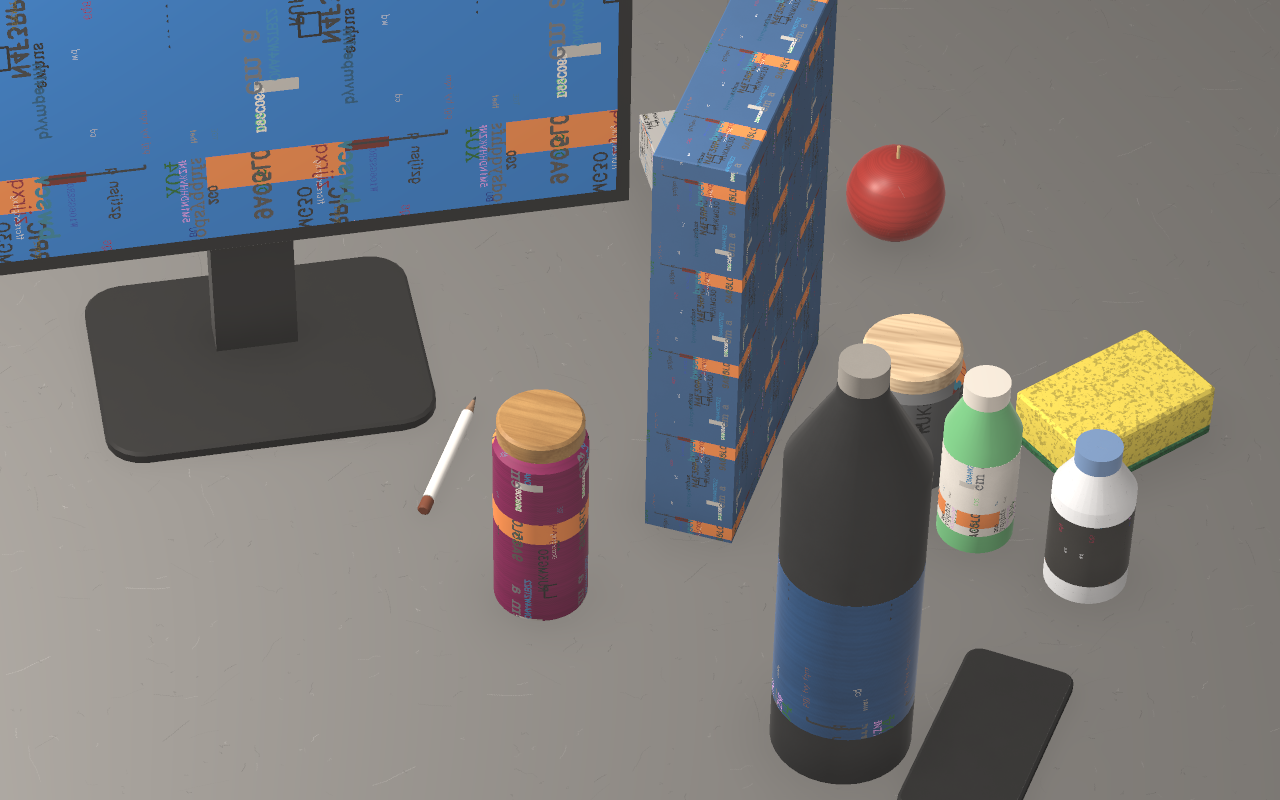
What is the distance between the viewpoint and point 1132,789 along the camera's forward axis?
2.78m

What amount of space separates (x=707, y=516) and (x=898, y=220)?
0.31m

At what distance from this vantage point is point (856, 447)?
260.9cm

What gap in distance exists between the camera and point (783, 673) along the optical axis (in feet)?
9.00

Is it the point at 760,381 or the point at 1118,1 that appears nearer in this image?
the point at 760,381

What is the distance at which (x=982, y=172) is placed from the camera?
320.4 centimetres

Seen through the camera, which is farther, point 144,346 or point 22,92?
point 144,346

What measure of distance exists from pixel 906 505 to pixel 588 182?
1.503 feet

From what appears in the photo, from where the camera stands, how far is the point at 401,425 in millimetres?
2995

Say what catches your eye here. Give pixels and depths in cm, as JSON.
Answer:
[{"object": "monitor", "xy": [276, 167], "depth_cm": 293.0}]

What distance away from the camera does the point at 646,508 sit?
293.0 cm

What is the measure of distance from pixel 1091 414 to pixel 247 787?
2.008 ft

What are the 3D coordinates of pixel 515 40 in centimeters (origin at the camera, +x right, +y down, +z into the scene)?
(-7.9, -22.9, 289.8)

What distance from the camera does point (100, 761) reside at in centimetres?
278.2

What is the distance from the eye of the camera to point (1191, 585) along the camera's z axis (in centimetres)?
290.7

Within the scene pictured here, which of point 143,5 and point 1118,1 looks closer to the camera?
point 143,5

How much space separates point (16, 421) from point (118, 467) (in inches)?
3.26

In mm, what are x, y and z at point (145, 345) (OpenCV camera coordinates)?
(-331, -37, 3044)
